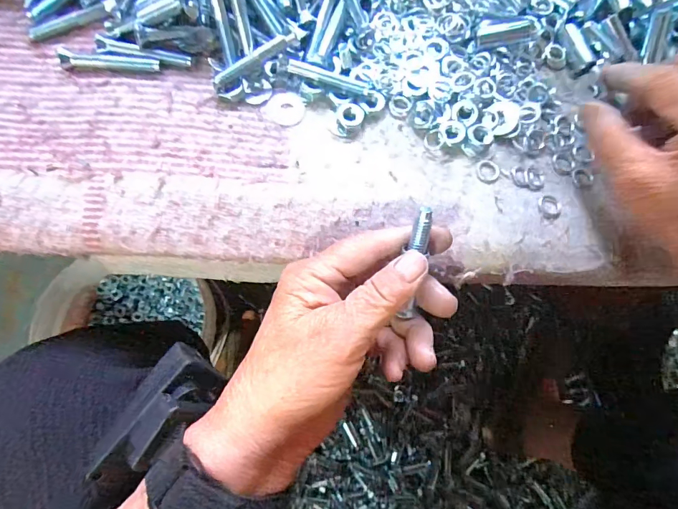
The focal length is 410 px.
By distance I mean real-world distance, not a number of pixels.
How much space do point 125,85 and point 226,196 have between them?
0.322 feet

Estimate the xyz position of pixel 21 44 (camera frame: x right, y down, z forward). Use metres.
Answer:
(-0.196, -0.129, 0.252)

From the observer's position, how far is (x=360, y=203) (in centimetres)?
23.5

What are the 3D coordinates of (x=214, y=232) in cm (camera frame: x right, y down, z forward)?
(-6.9, -1.2, 22.6)

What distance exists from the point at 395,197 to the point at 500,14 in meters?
0.155

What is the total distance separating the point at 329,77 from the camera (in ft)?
0.831

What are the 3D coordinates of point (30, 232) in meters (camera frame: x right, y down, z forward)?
(-0.163, -0.012, 0.216)

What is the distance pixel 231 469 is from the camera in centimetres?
17.2

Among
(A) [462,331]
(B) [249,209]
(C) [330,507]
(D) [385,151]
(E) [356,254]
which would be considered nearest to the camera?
(E) [356,254]

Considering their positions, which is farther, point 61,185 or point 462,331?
point 462,331

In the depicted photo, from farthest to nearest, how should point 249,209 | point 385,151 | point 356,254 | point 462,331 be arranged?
1. point 462,331
2. point 385,151
3. point 249,209
4. point 356,254

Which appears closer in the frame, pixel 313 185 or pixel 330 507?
pixel 313 185

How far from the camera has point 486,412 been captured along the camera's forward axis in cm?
63.9

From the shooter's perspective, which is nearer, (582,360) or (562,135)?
(562,135)

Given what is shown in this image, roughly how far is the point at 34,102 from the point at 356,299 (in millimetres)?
224

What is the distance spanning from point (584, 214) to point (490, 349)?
463 millimetres

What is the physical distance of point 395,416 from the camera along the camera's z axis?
566 millimetres

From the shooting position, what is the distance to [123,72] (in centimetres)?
24.9

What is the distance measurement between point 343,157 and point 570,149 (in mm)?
147

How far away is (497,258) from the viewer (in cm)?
23.7

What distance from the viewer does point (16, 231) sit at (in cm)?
21.5

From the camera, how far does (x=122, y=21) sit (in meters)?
0.245

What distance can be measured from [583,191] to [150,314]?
57.8 centimetres
